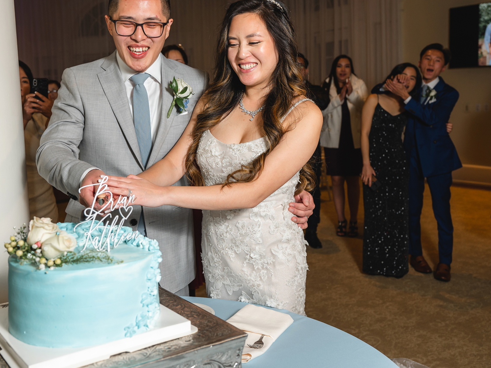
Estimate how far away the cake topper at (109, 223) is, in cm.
113.9
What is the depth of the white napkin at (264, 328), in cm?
129.7
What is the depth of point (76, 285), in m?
0.950
